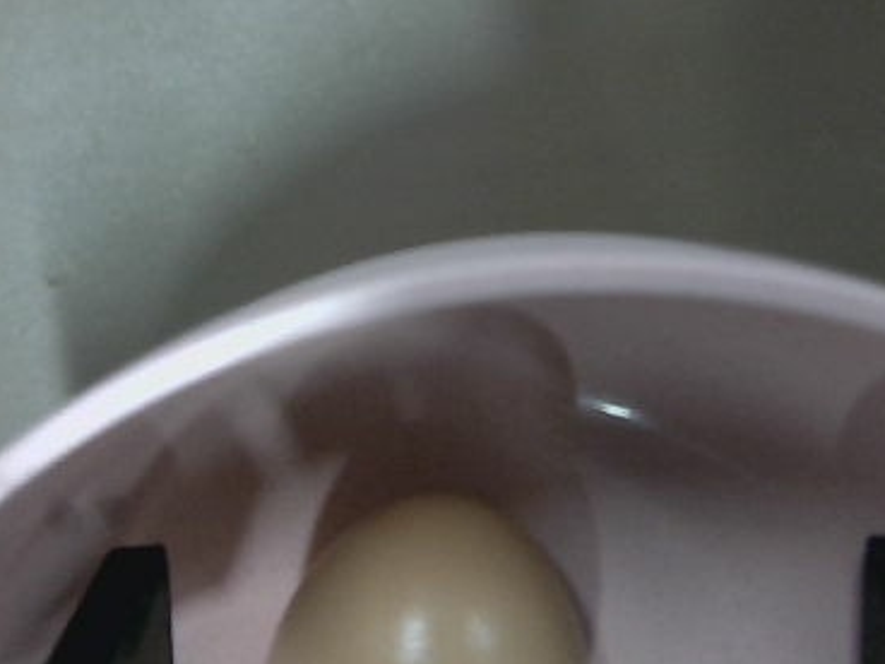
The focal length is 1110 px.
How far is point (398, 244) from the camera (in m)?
0.160
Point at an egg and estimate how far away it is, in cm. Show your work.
Position in the image: (429, 624)
Opposite edges: (284, 620), (580, 620)
Span in pixels = 580 - 284 = 296 px
True span ≈ 3.8 cm
Distance from the camera = focal length * true span / span in pixels = 1110 * 3.8 / 296 = 14.2 cm
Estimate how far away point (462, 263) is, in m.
0.154
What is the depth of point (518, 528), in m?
0.150
